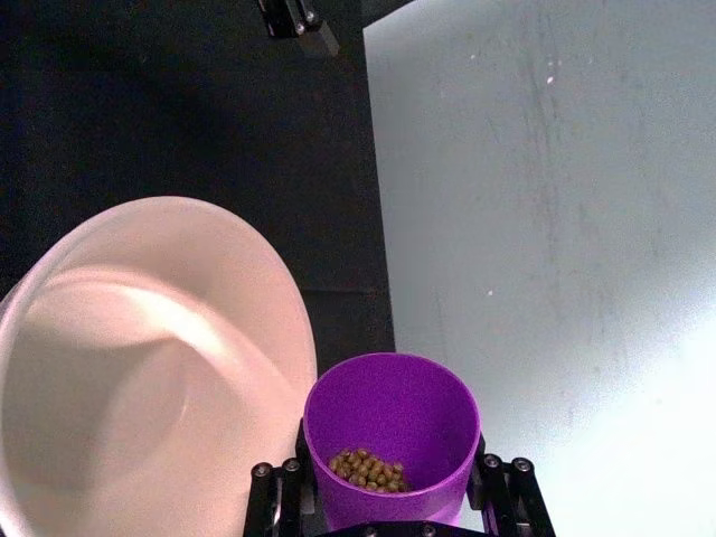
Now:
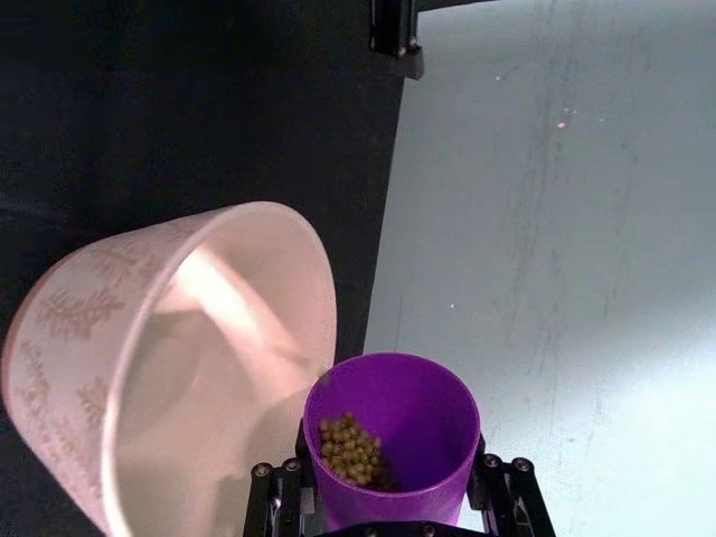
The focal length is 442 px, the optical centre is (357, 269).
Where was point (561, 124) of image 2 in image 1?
[549, 79]
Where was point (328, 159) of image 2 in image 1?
[298, 170]
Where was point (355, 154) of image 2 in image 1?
[329, 161]
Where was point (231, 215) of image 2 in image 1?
[124, 216]
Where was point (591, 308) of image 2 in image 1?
[638, 255]
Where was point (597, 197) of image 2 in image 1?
[610, 139]
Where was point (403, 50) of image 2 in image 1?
[301, 27]
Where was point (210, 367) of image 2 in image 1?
[201, 393]
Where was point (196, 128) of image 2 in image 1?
[134, 165]
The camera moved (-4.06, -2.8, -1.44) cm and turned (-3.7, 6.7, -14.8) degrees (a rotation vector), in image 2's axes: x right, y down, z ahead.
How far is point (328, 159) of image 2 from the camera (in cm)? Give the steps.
In image 1: (298, 170)
Lens distortion: small
Without the rotation = (298, 170) rotated by (3.7, -6.7, 14.8) degrees = (276, 118)
Parallax in x = 276 - 328 = -52 px
Pixels from centre = 276 - 357 = -81 px
Depth = (focal length * move right - pixels from centre * move ahead) / parallax = (442 * (-4.06) - (-81) * (-1.44)) / (-52) = (-1794.52 - 116.64) / (-52) = -1911.16 / (-52) = 36.8 cm
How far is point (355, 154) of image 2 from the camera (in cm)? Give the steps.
In image 1: (329, 161)
Lens distortion: small
Without the rotation = (329, 161) rotated by (3.7, -6.7, 14.8) degrees = (309, 119)
Parallax in x = 309 - 355 = -46 px
Pixels from centre = 309 - 357 = -48 px
Depth = (focal length * move right - pixels from centre * move ahead) / parallax = (442 * (-4.06) - (-48) * (-1.44)) / (-46) = (-1794.52 - 69.12) / (-46) = -1863.64 / (-46) = 40.5 cm
